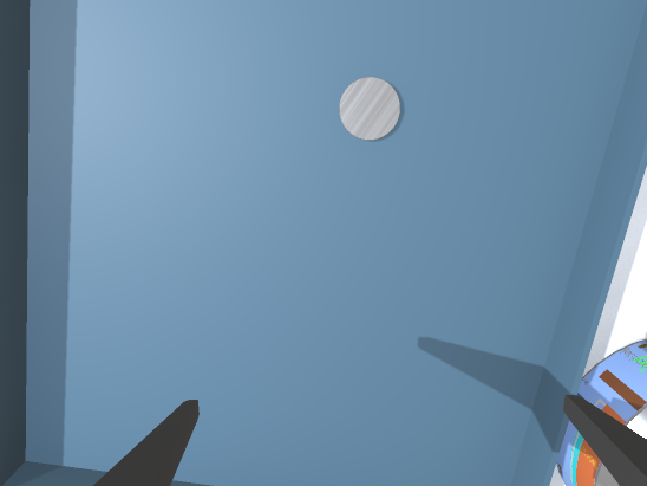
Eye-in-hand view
Quick one: depth of the coin at 370,108? Answer in a sentence.

Looking through the camera, the coin at 370,108 is about 14.3 centimeters away.

Compute the norm of the vector from the coin at 370,108 to the tray at 300,232. Answer in a sentence.

The vector from the coin at 370,108 to the tray at 300,232 has a length of 4.9 centimeters.

Give me the direct distance from point 366,227 to point 462,83. Answer in a sentence.

The Euclidean distance from point 366,227 to point 462,83 measures 5.8 centimeters.

Find the distance between point 104,190 and point 568,173. Answer in a sentence.

The Euclidean distance from point 104,190 to point 568,173 measures 16.2 centimeters.

Estimate depth: the tray at 300,232. Answer in a sentence.

The tray at 300,232 lies at roughly 15.6 centimeters from the camera.

